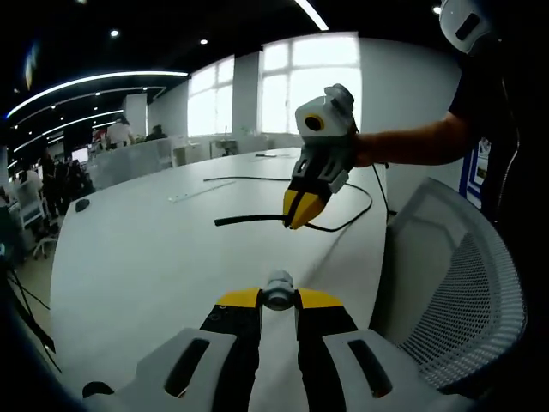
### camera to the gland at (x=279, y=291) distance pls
Close to 4.3 inches.

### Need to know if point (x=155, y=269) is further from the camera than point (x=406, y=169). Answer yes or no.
no

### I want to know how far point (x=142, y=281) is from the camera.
I'd estimate 8.4 inches.

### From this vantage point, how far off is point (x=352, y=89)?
Depth: 79.8 inches.

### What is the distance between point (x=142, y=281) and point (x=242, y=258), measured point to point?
Estimated: 7.1 inches.

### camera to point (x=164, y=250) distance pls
Roughly 11.6 inches.

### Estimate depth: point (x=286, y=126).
The depth is 110.7 inches.

